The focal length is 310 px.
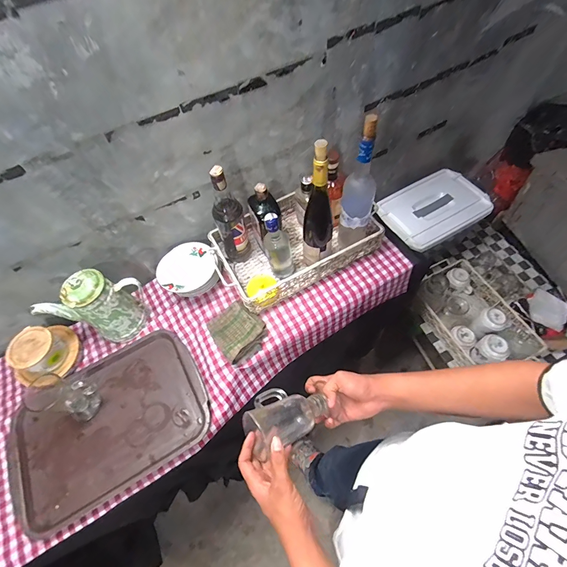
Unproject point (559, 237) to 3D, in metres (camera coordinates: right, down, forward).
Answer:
(0.996, -0.165, 1.127)

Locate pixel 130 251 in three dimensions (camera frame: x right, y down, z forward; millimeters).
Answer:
(-404, -84, 820)

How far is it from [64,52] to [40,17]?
44 mm

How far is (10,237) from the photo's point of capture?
64.8cm

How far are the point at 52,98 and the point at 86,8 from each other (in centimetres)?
14.5

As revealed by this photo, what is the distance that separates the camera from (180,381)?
0.77m

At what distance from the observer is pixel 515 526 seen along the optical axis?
219mm

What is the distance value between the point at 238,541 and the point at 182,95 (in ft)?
4.77

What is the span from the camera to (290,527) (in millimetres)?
389

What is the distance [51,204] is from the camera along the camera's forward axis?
627 mm

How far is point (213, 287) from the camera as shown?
85.9 centimetres

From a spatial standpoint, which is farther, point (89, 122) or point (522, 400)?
point (89, 122)

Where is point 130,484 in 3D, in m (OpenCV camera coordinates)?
(-0.331, 0.434, 0.674)

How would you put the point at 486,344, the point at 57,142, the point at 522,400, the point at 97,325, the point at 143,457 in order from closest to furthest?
the point at 522,400
the point at 57,142
the point at 143,457
the point at 97,325
the point at 486,344

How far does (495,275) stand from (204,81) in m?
1.22

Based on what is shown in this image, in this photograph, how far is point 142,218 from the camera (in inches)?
30.00

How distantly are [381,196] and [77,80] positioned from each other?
996 mm

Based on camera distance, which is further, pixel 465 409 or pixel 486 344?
pixel 486 344

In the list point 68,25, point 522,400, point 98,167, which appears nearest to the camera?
point 522,400

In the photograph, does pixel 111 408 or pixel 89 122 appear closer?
pixel 89 122

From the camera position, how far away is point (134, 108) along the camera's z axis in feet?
1.90

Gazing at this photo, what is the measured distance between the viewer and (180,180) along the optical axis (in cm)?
73.5

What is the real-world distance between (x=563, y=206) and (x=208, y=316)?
1.29 meters
